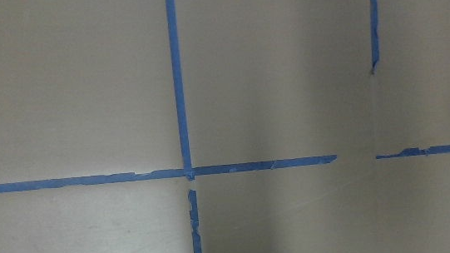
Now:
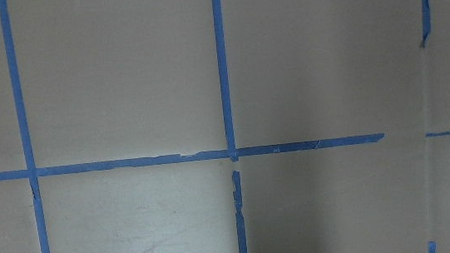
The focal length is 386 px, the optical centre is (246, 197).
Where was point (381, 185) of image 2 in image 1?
[334, 204]
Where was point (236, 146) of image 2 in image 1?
[192, 166]
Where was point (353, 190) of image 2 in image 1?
[308, 209]
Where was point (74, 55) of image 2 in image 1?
[24, 70]
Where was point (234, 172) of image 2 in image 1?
[190, 191]
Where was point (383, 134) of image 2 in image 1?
[335, 156]
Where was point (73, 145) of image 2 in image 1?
[21, 162]
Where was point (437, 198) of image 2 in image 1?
[386, 217]
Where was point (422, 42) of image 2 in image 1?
[371, 69]
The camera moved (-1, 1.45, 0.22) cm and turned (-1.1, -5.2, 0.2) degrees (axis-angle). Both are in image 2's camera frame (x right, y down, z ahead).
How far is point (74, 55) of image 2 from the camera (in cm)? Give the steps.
Same point in image 1: (24, 70)
Lens distortion: small
Corrected for the turn = (24, 70) rotated by (1.1, 5.2, -0.2) degrees = (67, 68)
Parallax in y = 68 − 55 = 13 px
Pixels from centre = 68 − 197 = -129 px
Depth = (focal length × move down − pixels from centre × move ahead) ÷ parallax = (386 × 1.45 − (-129) × 0.22) ÷ 13 = (559.7 − (-28.38)) ÷ 13 = 588.08 ÷ 13 = 45.2 cm
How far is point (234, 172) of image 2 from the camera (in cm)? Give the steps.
Same point in image 1: (190, 191)
Lens distortion: small
Corrected for the turn = (190, 191) rotated by (1.1, 5.2, -0.2) degrees = (225, 184)
Parallax in y = 184 − 172 = 12 px
Pixels from centre = 184 − 197 = -13 px
Depth = (focal length × move down − pixels from centre × move ahead) ÷ parallax = (386 × 1.45 − (-13) × 0.22) ÷ 12 = (559.7 − (-2.86)) ÷ 12 = 562.56 ÷ 12 = 46.9 cm
